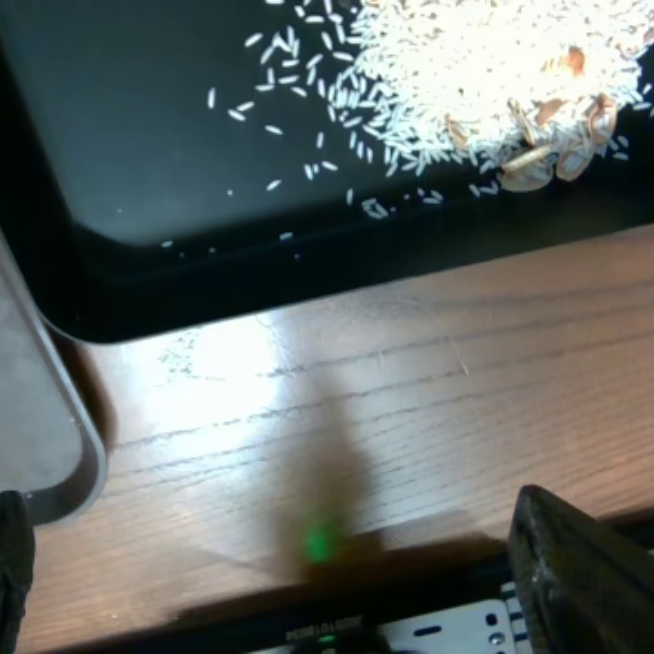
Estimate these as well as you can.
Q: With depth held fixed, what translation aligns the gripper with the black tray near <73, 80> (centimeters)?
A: left by 7.0 centimetres, up by 6.3 centimetres
